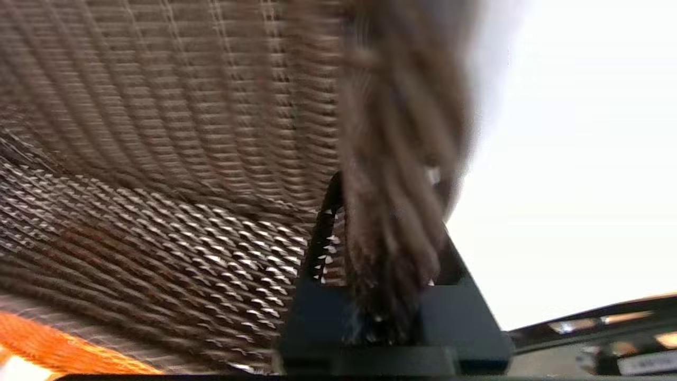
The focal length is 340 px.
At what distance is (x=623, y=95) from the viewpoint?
0.583ft

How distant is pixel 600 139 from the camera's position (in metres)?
0.193

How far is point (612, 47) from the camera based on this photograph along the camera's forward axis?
0.166m

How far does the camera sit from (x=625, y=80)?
17.3cm

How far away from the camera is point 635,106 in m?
0.180
